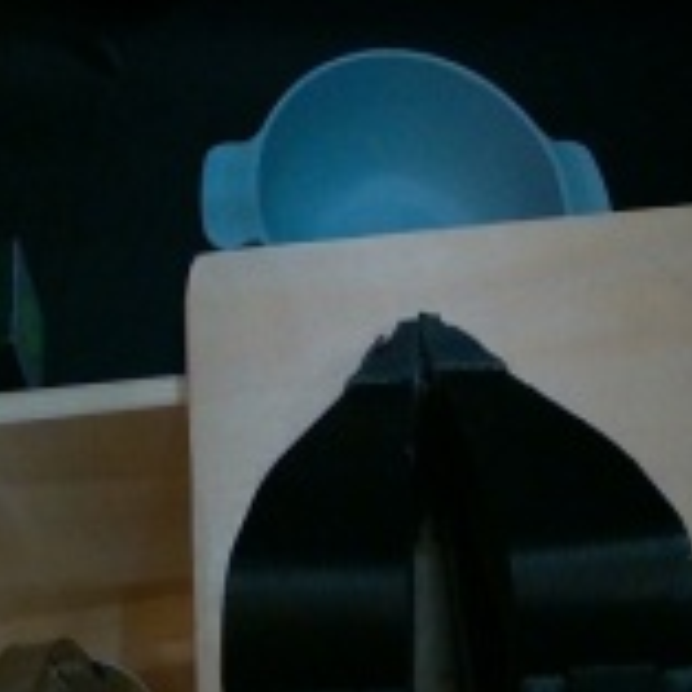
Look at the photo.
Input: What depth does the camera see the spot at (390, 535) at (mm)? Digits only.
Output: 78
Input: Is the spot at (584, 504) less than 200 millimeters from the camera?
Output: yes
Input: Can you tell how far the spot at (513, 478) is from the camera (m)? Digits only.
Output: 0.086
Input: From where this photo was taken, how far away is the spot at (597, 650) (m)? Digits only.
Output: 0.072
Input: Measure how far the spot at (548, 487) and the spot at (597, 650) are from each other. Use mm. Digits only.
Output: 16
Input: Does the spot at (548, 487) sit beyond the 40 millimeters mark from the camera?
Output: yes
